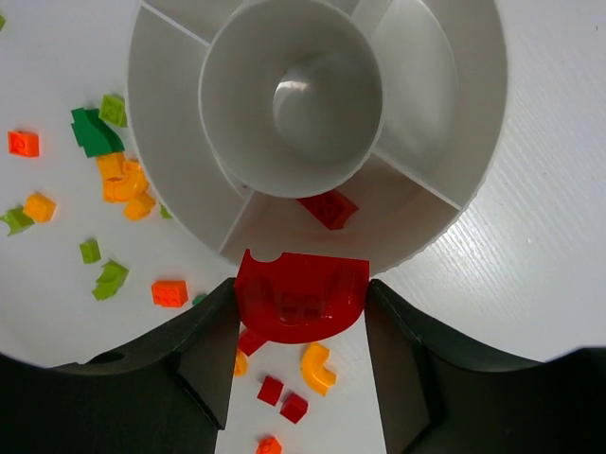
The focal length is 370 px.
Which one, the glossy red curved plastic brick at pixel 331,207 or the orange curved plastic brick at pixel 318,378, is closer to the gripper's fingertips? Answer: the glossy red curved plastic brick
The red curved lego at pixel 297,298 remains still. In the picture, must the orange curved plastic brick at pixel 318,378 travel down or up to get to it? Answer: up
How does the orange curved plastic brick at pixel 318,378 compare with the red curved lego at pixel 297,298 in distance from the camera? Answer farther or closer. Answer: farther
